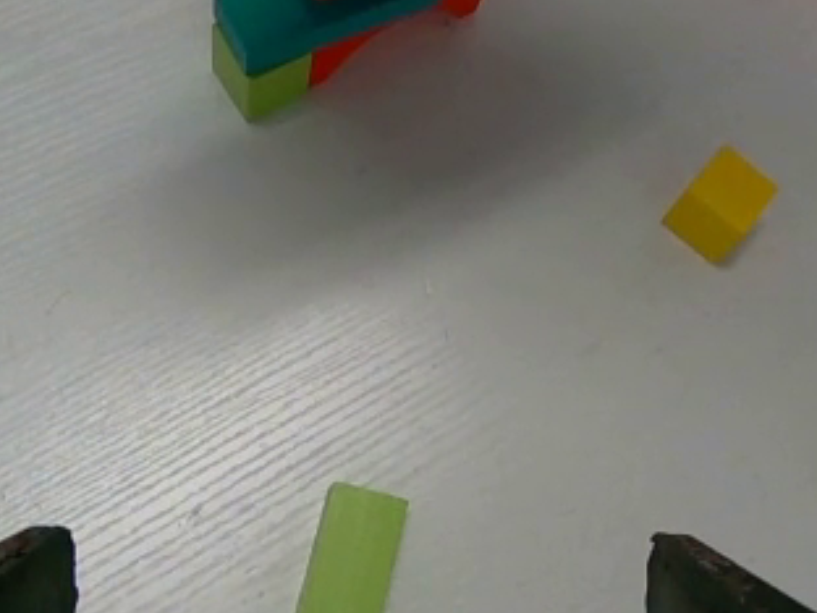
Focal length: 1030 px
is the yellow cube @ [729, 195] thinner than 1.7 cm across No.
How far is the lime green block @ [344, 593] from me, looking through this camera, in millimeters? Approximately 313 mm.
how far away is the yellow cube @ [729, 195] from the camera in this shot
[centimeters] It's 35.5 cm away.
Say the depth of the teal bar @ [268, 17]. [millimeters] About 330 mm from the camera.
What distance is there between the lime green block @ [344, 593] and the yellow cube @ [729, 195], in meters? 0.190 m
